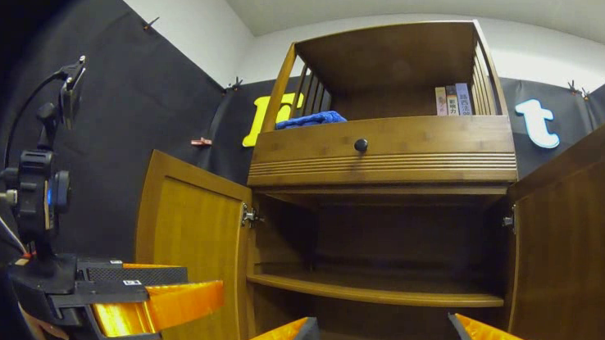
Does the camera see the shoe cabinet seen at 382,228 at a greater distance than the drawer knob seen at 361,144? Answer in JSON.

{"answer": true}

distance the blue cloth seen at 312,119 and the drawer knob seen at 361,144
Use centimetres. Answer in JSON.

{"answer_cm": 20.0}

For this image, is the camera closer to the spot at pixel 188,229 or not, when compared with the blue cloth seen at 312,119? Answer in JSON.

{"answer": true}

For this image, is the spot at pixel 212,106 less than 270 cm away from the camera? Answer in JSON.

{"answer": true}

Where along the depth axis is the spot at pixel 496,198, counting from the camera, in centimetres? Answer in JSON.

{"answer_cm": 39.6}

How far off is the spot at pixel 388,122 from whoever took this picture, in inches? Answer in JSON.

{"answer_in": 19.5}

